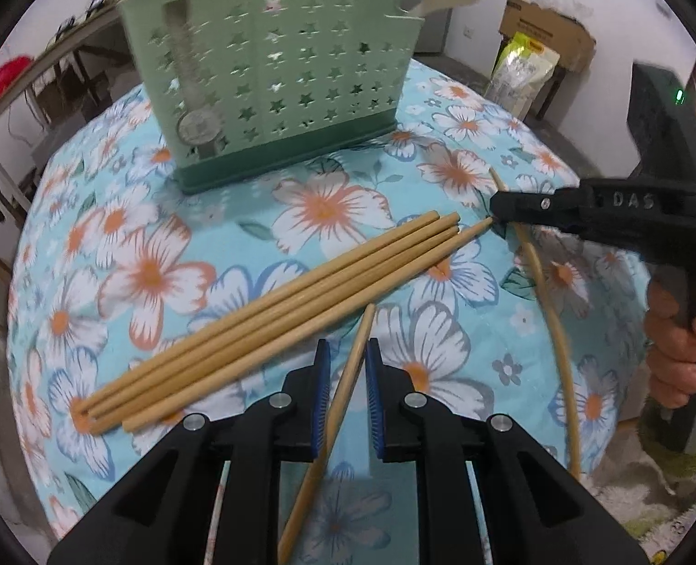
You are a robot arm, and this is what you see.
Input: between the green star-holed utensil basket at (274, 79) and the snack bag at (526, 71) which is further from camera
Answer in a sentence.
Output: The farther one is the snack bag.
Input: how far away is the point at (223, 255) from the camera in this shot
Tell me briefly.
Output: Maybe 135 mm.
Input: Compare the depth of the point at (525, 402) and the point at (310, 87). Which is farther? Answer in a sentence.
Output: I think the point at (310, 87).
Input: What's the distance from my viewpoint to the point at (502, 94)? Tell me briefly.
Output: About 995 mm.
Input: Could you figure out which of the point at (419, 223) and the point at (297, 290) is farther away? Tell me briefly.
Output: Looks like the point at (419, 223).
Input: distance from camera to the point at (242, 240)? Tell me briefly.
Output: Looks like 140 mm.
